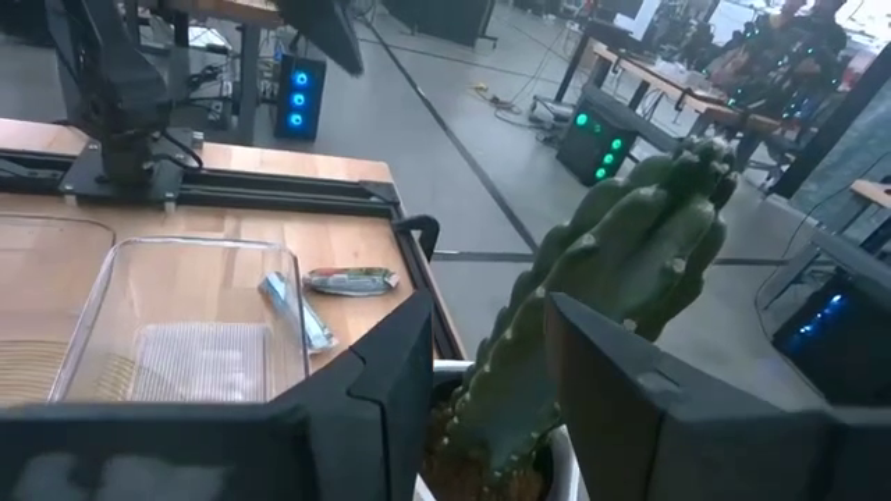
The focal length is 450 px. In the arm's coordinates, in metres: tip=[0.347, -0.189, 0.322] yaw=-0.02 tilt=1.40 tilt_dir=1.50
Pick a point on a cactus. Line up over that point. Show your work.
Cactus: at (611, 279)
Going straight down, the gripper lands: below the picture
Gap right in the picture ≈ 0.057 m
Gap up in the picture ≈ 0.055 m
Picture right, in the arm's axes = (cos(yaw), sin(yaw)) = (cos(-0.02), sin(-0.02)) = (1.000, -0.020)
Picture up, in the arm's axes = (-sin(yaw), cos(yaw)) = (0.020, 1.000)
Move = gap right · picture right + gap up · picture up = 0.057 · (1.000, -0.020) + 0.055 · (0.020, 1.000) = (0.058, 0.054) m
Target = tip + move = (0.347, -0.189) + (0.058, 0.054) = (0.405, -0.135) m
Distance to move = √(0.058² + 0.054²) = 0.079 m
Lined up already (within 0.02 m)? 0.079 ≥ 0.02, so no
